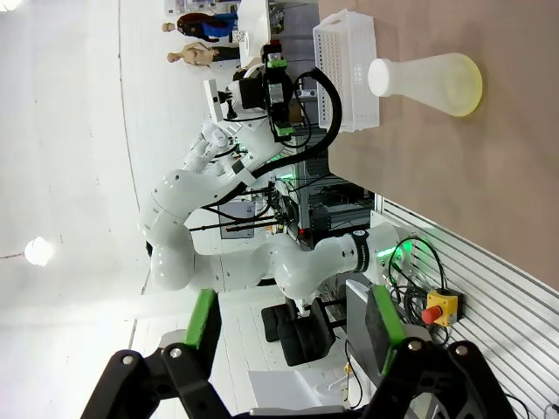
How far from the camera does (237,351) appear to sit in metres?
2.712

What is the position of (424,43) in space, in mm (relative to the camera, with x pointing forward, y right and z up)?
(485, 262, 313)

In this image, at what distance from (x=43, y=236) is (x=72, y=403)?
7.849ft

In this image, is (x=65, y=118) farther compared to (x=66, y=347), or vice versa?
(x=65, y=118)

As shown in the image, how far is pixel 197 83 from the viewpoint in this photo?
3.426 metres

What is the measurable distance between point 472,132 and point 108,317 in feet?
11.819

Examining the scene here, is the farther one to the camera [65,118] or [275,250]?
[65,118]

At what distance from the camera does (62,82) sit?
2933mm

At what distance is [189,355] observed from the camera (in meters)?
0.096

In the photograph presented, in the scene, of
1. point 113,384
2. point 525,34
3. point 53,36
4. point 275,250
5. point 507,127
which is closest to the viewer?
point 113,384

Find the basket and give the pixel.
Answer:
[345,70]

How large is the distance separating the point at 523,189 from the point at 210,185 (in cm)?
60.4

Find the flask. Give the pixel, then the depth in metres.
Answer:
(432, 83), 0.368 metres

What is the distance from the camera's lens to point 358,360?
1.178 meters

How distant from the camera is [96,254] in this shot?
364.3cm

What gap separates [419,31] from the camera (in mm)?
485

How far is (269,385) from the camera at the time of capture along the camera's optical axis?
50.23 inches

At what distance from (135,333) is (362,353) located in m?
2.550

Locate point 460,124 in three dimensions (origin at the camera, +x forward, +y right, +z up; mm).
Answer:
(450, 294, 146)
